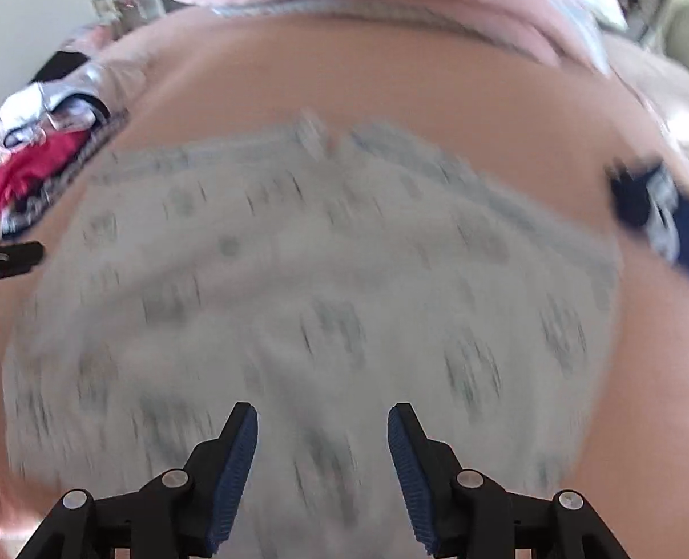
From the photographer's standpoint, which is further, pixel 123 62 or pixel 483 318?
pixel 123 62

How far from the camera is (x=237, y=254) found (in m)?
0.25

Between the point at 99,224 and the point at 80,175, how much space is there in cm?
13.5

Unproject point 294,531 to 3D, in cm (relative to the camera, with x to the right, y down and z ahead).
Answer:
(-2.4, 12.8, 14.8)

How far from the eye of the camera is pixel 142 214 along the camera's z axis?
285 millimetres

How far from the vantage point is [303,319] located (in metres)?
0.22

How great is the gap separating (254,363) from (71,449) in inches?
5.86

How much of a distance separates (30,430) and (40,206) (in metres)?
0.29

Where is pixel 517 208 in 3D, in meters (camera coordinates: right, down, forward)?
(0.144, -0.062, 0.270)

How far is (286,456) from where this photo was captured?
0.17m

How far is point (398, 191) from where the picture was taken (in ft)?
0.92

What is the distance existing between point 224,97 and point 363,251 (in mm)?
325

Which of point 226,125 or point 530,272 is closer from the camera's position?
point 530,272

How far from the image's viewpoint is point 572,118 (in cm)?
37.7

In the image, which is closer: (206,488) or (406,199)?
(206,488)

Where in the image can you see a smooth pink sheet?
(669, 380)

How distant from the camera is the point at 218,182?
0.30 meters

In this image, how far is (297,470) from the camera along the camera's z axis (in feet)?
0.55
